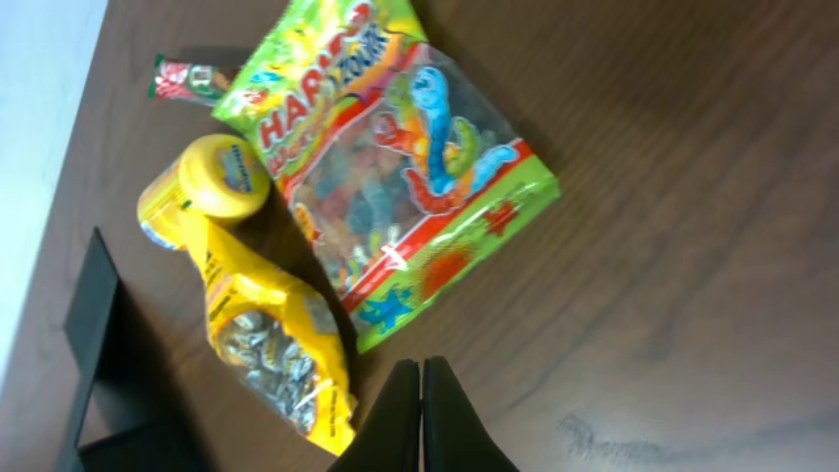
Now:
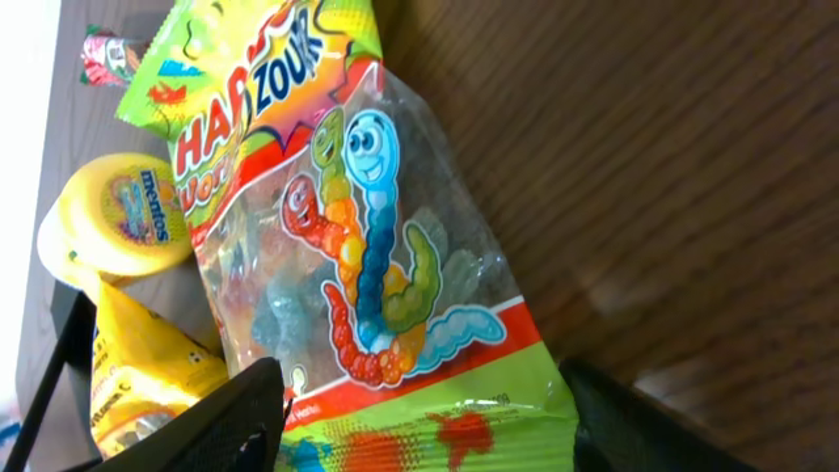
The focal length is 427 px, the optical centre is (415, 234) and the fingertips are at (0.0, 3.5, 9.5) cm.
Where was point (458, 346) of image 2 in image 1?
[495, 169]
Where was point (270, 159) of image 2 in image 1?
[356, 111]
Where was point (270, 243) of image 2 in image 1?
[361, 159]
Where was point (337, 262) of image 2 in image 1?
[412, 155]
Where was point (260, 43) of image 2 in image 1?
[334, 50]
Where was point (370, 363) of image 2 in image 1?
[443, 200]
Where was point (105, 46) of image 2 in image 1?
[189, 70]
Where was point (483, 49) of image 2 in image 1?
[477, 30]
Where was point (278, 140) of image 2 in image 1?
[360, 100]
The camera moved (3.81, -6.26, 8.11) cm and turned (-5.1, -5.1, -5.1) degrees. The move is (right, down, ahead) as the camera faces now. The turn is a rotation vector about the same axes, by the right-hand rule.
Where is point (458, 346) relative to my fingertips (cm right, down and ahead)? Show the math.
In image 1: (495, 169)
Lens distortion: small
With the camera's turn undone = (495, 169) rotated by (5.1, 5.1, 5.1) degrees = (544, 137)
Parallax in y = 137 - 346 = -209 px
Pixels from centre = 137 - 234 = -97 px
Depth = (focal length * move down - pixels from centre * move ahead) / parallax = (427 * (-6.26) - (-97) * 8.11) / (-209) = (-2673.02 - (-786.67)) / (-209) = -1886.35 / (-209) = 9.0 cm
Right of the camera = (x - centre x) * depth / focal length = (458 - 415) * 9.0 / 427 = 0.9 cm
Down from the camera = (y - centre y) * depth / focal length = (346 - 234) * 9.0 / 427 = 2.4 cm
Offset = (right, down, depth) - fingertips = (0.9, 2.4, 9.0) - (0.0, 3.5, 9.5) = (0.9, -1.1, -0.5) cm
Would the fingertips close on that exact spot? maybe
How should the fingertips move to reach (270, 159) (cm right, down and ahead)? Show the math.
In image 1: (356, 111)
Lens distortion: small
With the camera's turn undone = (356, 111) rotated by (5.1, 5.1, 5.1) degrees = (406, 67)
Parallax in x = 406 - 270 = 136 px
Pixels from centre = 406 - 415 = -9 px
Depth = (focal length * move right - pixels from centre * move ahead) / parallax = (427 * 3.81 - (-9) * 8.11) / 136 = (1626.87 - (-72.99)) / 136 = 1699.86 / 136 = 12.5 cm
Right of the camera = (x - centre x) * depth / focal length = (270 - 415) * 12.5 / 427 = -4.2 cm
Down from the camera = (y - centre y) * depth / focal length = (159 - 234) * 12.5 / 427 = -2.2 cm
Offset = (right, down, depth) - fingertips = (-4.2, -2.2, 12.5) - (0.0, 3.5, 9.5) = (-4.2, -5.7, 3.0) cm
Would the fingertips close on that exact spot? no
